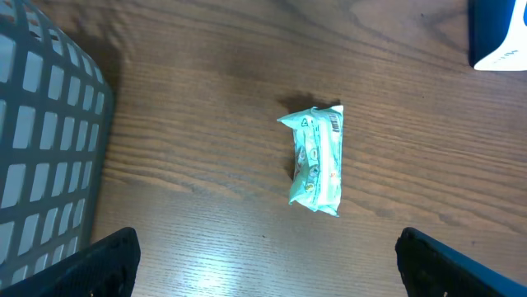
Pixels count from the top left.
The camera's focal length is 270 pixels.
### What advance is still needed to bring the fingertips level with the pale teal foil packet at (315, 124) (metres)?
approximately 0.195 metres

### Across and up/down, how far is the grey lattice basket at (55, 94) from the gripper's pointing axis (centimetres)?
left 14.9 centimetres and up 2.4 centimetres

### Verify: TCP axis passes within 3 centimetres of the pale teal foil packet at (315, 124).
no

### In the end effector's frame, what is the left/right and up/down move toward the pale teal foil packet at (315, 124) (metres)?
right 0.053 metres and down 0.029 metres

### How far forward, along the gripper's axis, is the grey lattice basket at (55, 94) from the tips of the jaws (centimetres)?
approximately 11.5 centimetres

